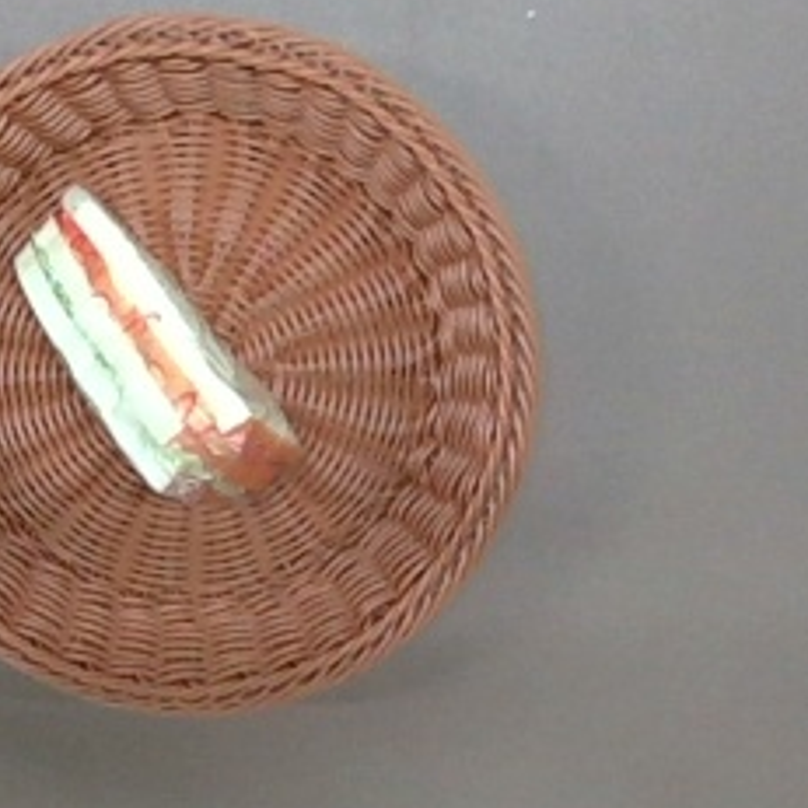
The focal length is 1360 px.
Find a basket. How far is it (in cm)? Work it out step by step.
Pixel: (337, 236)
Edge pixels: (188, 19), (188, 711)
Apparent span = 711 − 19 = 692 px
Physical span ≈ 29.1 cm
Depth = focal length × physical span ÷ apparent span = 1360 × 29.1 ÷ 692 = 57.2 cm
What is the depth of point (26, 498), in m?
0.624
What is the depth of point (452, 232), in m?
0.566
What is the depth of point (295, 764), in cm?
66.0
